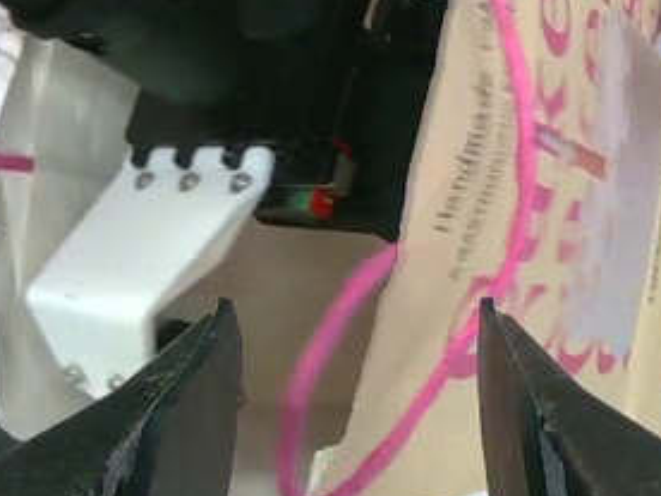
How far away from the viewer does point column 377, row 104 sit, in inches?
Somewhere near 9.6 in.
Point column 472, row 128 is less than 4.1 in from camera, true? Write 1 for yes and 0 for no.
0
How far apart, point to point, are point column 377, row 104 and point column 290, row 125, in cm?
Looks like 2.5 cm.
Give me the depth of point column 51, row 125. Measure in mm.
Roughly 279 mm from the viewpoint.
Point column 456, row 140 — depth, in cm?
Somewhere near 20.1 cm.
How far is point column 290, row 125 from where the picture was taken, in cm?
Looks like 23.5 cm.
